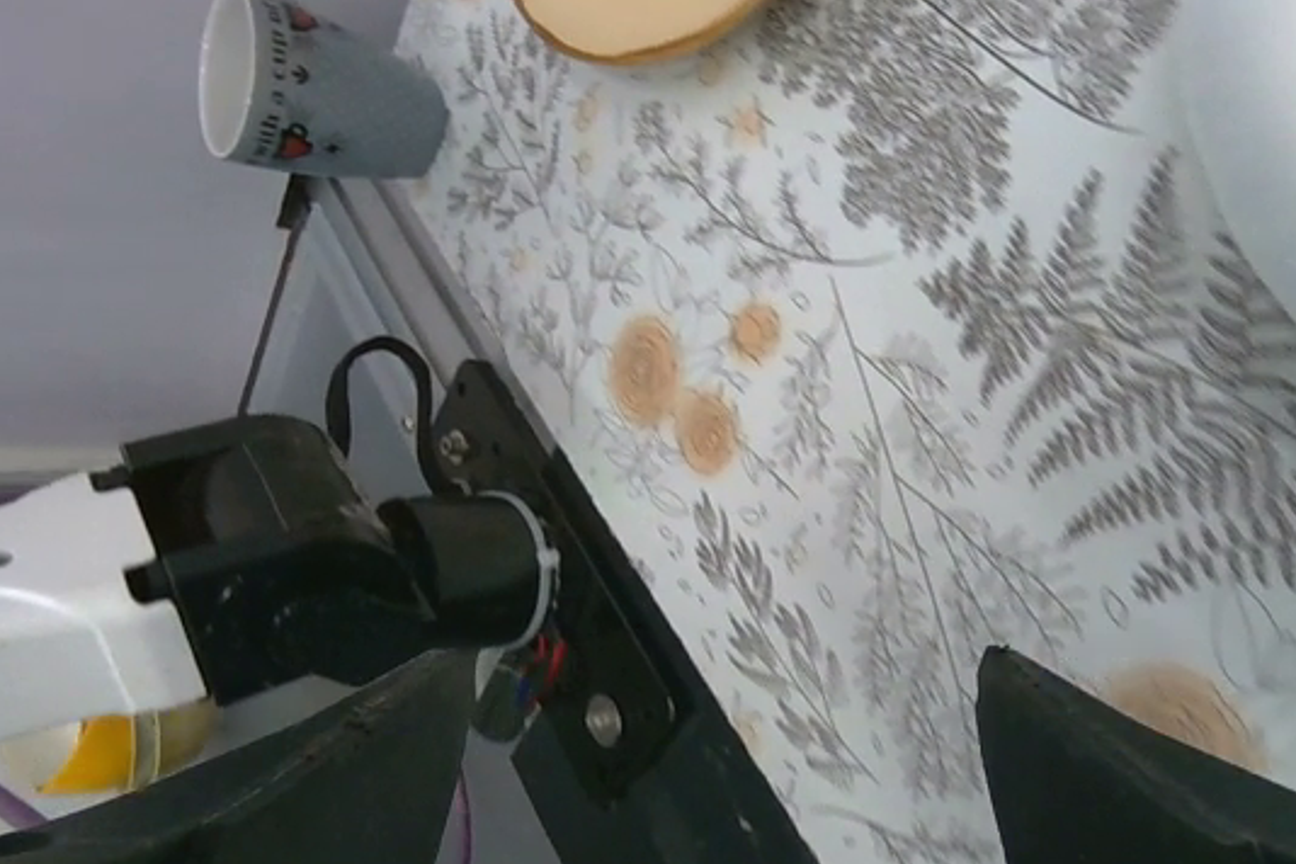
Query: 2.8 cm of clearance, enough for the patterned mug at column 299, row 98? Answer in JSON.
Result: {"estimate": false}
